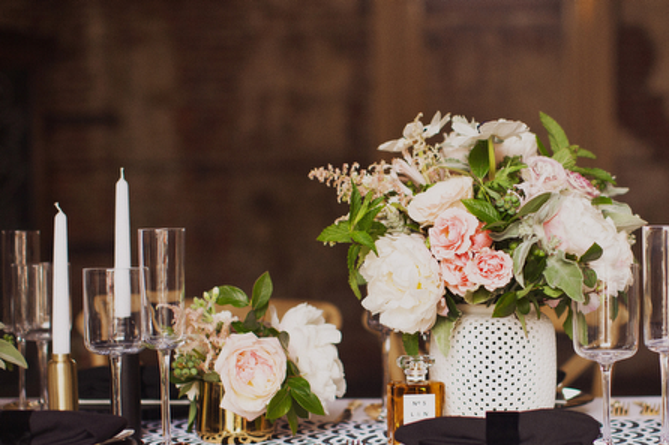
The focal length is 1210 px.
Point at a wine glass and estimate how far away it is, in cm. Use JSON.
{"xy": [666, 301], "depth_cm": 140.9}
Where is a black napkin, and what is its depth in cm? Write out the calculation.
Position in the image: (503, 433)
Edges: (395, 436), (599, 430)
Apparent size = sqrt((599 - 395)**2 + (436 - 430)**2) = 204 px
Physical size ~ 22.8 cm
Distance = focal length * physical size / apparent size = 1210 * 22.8 / 204 = 135.2 cm
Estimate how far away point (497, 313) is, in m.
1.45
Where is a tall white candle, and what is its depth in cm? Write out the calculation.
Position in the image: (60, 285)
Edges: (57, 204), (62, 352)
Apparent size = sqrt((62 - 57)**2 + (352 - 204)**2) = 148 px
Physical size ~ 18.1 cm
Distance = focal length * physical size / apparent size = 1210 * 18.1 / 148 = 148.0 cm
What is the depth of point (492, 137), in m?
1.48
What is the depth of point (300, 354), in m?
1.54
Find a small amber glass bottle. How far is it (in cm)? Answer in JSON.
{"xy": [413, 396], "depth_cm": 146.9}
